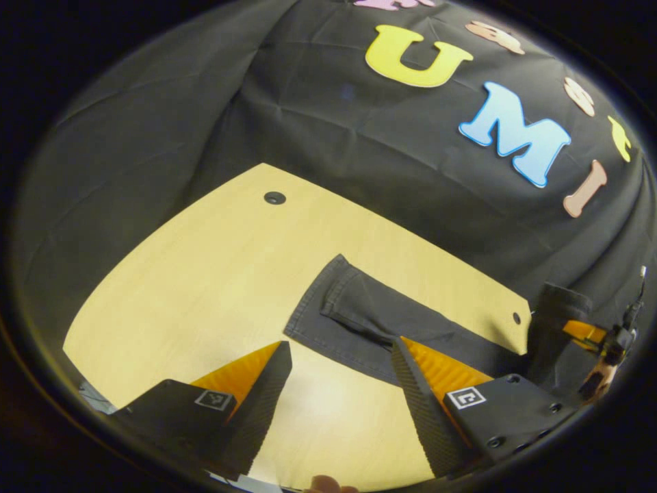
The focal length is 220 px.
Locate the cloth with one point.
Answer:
(560, 301)

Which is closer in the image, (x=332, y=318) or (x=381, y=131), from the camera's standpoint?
(x=332, y=318)

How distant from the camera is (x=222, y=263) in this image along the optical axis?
35.3 cm

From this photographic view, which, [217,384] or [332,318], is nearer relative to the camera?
[217,384]

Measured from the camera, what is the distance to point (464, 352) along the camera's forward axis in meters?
0.356

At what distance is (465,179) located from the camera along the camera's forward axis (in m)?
0.562

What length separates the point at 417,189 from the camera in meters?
0.655

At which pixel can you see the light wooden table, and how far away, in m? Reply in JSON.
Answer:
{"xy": [211, 274], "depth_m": 0.332}

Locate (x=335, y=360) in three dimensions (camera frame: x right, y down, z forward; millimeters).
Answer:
(9, 201, 294)

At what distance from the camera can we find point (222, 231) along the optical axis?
1.316 ft

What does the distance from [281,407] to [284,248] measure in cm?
32.2

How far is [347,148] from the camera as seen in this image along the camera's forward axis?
65.3 centimetres

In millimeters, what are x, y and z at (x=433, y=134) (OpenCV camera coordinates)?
(311, -387, 517)

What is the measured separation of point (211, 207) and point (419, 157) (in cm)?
60.8

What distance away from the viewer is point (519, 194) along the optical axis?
48.4cm

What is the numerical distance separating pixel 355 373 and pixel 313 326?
0.112 metres

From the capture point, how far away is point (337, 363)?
294 millimetres

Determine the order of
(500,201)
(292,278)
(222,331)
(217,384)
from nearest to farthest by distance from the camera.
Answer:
(217,384)
(222,331)
(292,278)
(500,201)

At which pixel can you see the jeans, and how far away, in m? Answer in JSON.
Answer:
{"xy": [369, 318], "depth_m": 0.333}

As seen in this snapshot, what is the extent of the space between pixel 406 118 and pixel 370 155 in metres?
0.186
